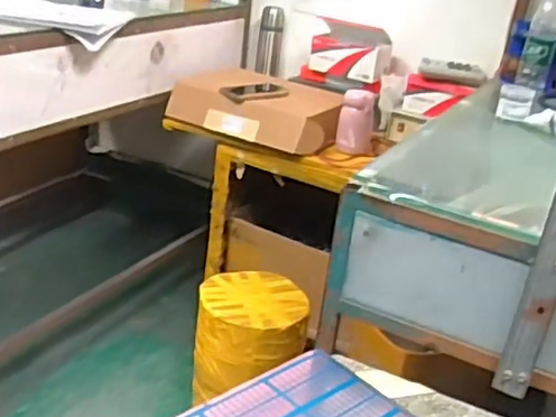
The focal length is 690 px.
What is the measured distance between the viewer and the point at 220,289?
134.5 cm

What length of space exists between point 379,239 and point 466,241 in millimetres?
114

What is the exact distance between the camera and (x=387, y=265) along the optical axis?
2.855 ft

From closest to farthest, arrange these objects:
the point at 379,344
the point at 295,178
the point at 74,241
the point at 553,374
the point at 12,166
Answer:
the point at 553,374 < the point at 379,344 < the point at 295,178 < the point at 12,166 < the point at 74,241

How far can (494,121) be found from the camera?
124.7cm

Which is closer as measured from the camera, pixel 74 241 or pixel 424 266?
pixel 424 266

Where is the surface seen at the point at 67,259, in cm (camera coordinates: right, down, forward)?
(-66.5, 16.3, 217.7)

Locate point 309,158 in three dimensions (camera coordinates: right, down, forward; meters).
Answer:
(0.067, -0.103, 1.445)

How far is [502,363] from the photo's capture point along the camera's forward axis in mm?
812

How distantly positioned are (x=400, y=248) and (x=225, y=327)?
50.2 centimetres

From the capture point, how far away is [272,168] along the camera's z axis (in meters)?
1.50

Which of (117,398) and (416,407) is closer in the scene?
(416,407)

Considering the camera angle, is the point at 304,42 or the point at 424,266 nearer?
the point at 424,266

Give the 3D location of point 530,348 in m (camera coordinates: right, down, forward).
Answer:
(0.294, 0.162, 0.781)

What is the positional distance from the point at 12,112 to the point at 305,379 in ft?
2.45

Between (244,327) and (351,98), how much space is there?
1.779 ft

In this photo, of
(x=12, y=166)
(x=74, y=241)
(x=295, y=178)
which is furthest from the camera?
(x=74, y=241)

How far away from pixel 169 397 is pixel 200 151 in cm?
91.4

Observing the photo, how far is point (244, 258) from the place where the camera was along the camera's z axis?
5.356 feet

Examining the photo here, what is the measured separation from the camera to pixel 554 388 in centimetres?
81.4

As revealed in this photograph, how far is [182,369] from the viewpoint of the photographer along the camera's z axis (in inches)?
66.20

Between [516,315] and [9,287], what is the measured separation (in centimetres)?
163.4

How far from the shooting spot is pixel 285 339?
1279mm
